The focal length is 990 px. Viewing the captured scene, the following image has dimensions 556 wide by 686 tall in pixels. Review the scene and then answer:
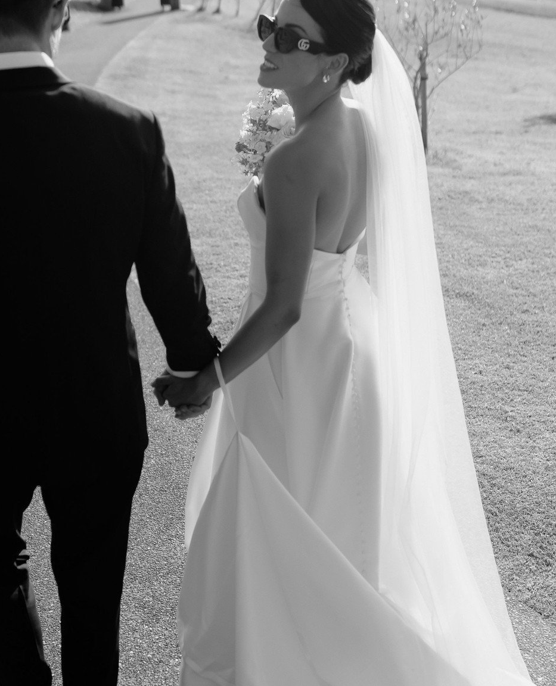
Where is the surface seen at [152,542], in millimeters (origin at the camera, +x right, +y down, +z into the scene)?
(-531, 845, 4169)

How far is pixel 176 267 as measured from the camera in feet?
7.82

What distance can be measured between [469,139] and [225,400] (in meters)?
11.9

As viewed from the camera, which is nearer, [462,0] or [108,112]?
[108,112]

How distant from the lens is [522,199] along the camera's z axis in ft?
34.4

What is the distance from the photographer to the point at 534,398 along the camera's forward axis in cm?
565

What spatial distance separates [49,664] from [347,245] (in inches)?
69.4

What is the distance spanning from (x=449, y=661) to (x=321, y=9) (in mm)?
1795

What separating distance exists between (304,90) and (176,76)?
15148mm

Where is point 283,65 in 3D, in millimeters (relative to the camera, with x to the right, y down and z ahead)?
(14, -744, 2675)

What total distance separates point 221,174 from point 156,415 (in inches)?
245

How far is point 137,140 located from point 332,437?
1.03m

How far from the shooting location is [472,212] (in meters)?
9.91

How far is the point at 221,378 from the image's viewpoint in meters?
2.62

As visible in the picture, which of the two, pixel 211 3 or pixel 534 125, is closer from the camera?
pixel 534 125

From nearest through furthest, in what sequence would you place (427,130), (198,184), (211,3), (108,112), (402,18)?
(108,112), (198,184), (427,130), (402,18), (211,3)

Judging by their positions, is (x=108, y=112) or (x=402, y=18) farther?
(x=402, y=18)

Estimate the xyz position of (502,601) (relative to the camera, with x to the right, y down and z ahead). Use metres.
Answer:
(0.67, 0.77, 2.93)

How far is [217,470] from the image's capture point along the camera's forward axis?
2.76 metres

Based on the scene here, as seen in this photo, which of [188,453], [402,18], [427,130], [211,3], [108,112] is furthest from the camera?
[211,3]

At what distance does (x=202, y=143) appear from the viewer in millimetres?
12698

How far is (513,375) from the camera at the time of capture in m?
5.97

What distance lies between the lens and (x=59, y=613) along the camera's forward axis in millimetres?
3623
